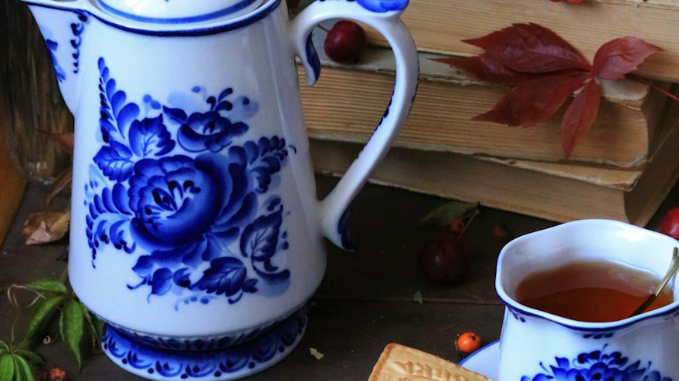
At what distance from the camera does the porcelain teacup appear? 806mm
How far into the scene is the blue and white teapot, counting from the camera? 849mm
